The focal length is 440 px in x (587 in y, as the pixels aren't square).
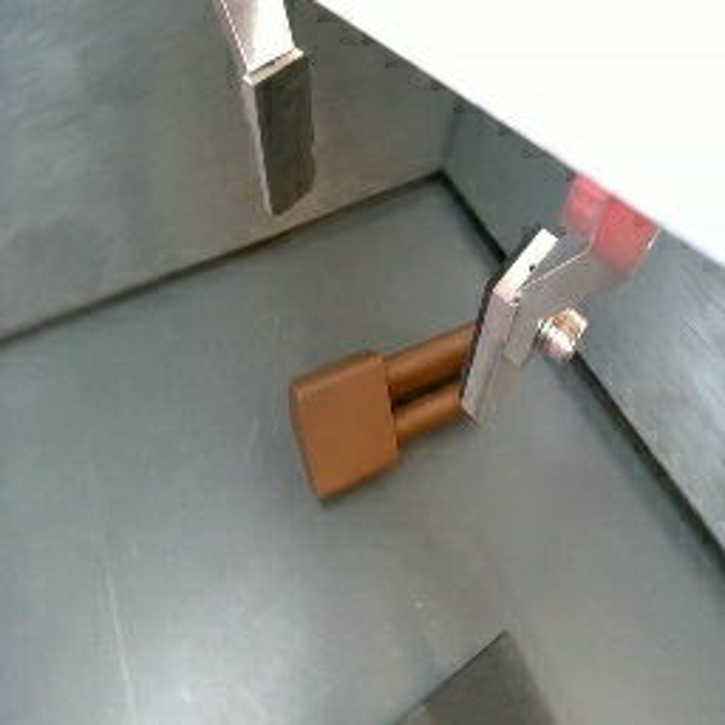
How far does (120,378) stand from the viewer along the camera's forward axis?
232mm

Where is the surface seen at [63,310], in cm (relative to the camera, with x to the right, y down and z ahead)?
(-15.8, -2.1, 23.8)

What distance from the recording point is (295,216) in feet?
0.911

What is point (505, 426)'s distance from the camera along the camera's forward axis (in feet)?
0.772

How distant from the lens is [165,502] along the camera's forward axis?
204 mm

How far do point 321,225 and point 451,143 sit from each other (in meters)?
0.105

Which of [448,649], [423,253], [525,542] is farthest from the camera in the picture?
[423,253]

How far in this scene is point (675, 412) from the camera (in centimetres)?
21.8

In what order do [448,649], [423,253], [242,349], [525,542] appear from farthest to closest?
[423,253], [242,349], [525,542], [448,649]

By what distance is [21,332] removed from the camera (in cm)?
23.5

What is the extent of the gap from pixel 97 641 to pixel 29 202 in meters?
0.167

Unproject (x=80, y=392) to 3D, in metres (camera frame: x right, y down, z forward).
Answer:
(-0.141, 0.012, 0.227)

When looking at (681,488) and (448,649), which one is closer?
(448,649)

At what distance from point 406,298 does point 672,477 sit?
15.4cm

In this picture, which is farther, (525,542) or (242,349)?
(242,349)

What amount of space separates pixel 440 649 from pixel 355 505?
0.059 m

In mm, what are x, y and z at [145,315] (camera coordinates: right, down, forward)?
(-119, -20, 250)

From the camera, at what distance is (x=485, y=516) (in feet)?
0.696

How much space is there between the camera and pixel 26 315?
23.2 centimetres

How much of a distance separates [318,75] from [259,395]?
153 millimetres

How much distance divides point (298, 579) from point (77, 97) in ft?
0.701

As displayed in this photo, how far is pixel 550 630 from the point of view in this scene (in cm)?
19.1

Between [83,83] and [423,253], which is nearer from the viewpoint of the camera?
[83,83]
